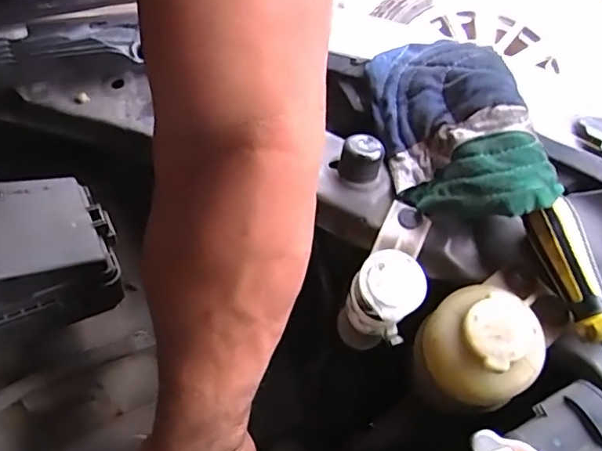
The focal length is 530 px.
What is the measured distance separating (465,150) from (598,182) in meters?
0.125

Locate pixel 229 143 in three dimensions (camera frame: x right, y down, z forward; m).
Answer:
(-0.033, -0.038, 0.249)

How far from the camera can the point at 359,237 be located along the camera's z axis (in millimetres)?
384

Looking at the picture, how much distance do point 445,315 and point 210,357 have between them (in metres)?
0.149

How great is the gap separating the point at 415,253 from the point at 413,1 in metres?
1.381

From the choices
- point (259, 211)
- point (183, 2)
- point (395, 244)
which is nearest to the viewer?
point (183, 2)

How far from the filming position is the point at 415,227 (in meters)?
0.369

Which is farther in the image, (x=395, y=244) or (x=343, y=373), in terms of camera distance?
(x=343, y=373)

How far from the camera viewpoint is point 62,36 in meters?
0.404

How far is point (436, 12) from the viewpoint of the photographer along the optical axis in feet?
5.570

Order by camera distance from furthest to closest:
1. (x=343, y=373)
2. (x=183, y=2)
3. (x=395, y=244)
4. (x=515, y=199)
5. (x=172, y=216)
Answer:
(x=343, y=373) > (x=395, y=244) > (x=515, y=199) > (x=172, y=216) > (x=183, y=2)

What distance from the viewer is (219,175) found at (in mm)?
260

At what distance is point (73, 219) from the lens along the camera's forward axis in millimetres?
372

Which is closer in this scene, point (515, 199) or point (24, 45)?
point (515, 199)

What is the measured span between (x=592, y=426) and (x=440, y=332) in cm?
9.9

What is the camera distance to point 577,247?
0.342m

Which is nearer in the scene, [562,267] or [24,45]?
[562,267]

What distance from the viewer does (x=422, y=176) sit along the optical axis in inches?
15.06

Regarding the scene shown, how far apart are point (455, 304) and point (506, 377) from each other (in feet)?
0.173

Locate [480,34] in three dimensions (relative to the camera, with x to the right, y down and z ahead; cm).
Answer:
(54.0, -57.8, 157.7)

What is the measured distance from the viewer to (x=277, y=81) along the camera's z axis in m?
0.233

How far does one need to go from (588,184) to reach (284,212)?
0.873 feet

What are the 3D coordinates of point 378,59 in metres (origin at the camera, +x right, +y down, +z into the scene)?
(0.060, -0.129, 0.410)
